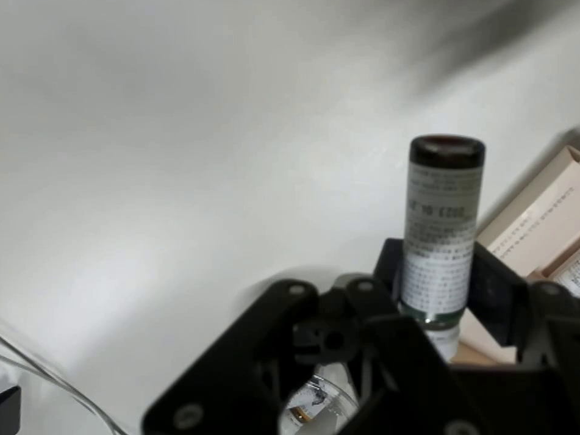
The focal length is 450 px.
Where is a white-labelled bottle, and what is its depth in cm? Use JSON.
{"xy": [442, 240], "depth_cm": 14.1}
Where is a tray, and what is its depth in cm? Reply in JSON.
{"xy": [538, 221], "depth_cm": 27.3}
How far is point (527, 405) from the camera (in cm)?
8.7
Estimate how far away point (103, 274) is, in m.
0.397
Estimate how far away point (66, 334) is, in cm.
45.1
